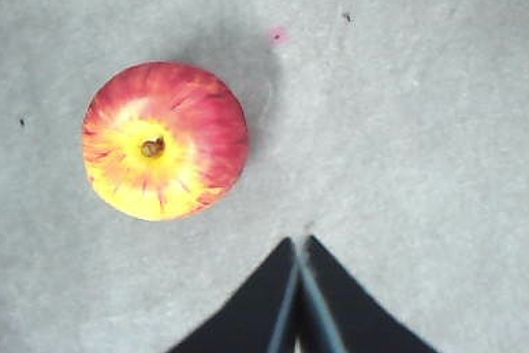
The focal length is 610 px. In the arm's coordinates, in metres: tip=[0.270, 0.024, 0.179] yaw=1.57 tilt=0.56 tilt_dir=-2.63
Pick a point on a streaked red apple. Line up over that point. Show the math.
Streaked red apple: at (164, 141)
Spot straight below the gripper: (403, 226)
Error right in the picture ≈ -0.097 m
Error up in the picture ≈ 0.036 m
Picture right, in the arm's axes = (cos(yaw), sin(yaw)) = (cos(1.57), sin(1.57)) = (0.001, 1.000)
Picture up, in the arm's axes = (-sin(yaw), cos(yaw)) = (-1.000, 0.001)
Move = error right * picture right + error up * picture up = -0.097 * (0.001, 1.000) + 0.036 * (-1.000, 0.001) = (-0.036, -0.097) m
New position = tip + move = (0.270, 0.024) + (-0.036, -0.097) = (0.234, -0.073) m
Length of the move = sqrt((-0.036)^2 + (-0.097)^2) = 0.103 m
Lined up before the move (within 0.02 m)? 0.103 >= 0.02, so no
